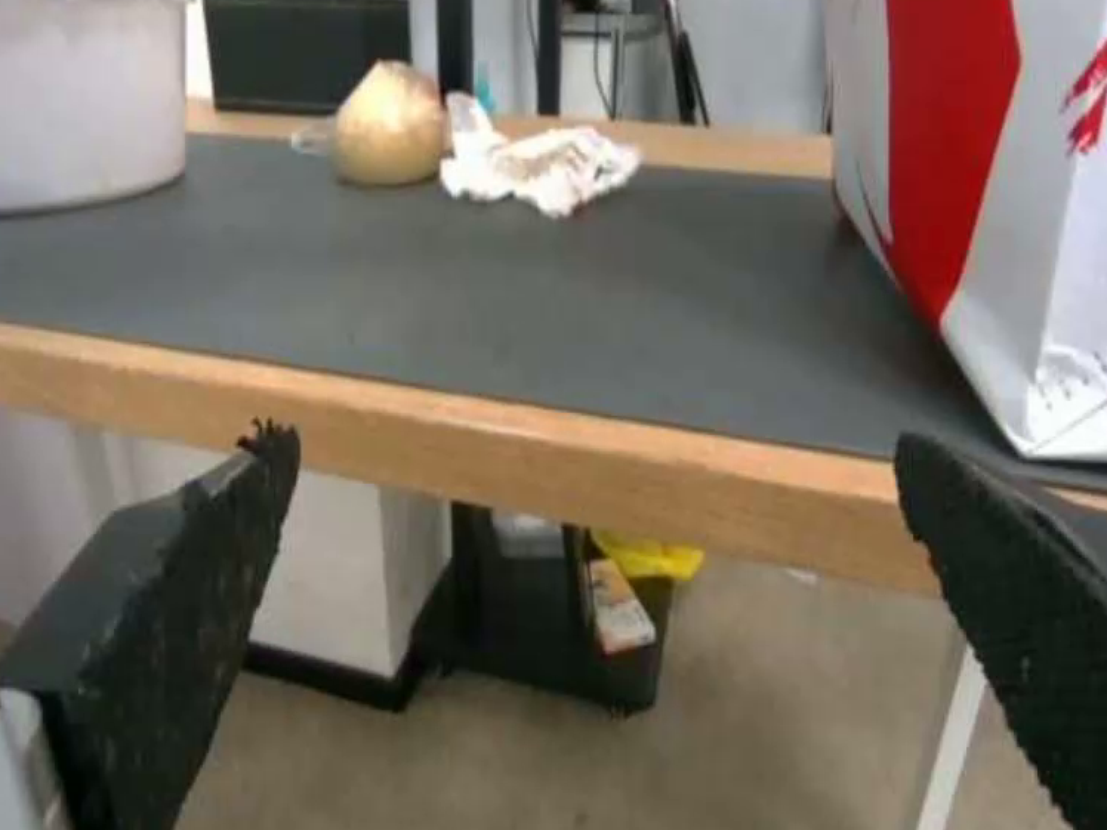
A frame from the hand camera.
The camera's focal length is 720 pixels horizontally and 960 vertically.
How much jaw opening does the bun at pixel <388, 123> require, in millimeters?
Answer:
75 millimeters.
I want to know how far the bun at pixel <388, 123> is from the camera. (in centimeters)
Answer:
49.7 centimeters.
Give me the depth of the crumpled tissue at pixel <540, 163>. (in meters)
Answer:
0.485 meters.
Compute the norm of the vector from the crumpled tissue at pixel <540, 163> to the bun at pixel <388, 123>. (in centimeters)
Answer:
10.9 centimeters.
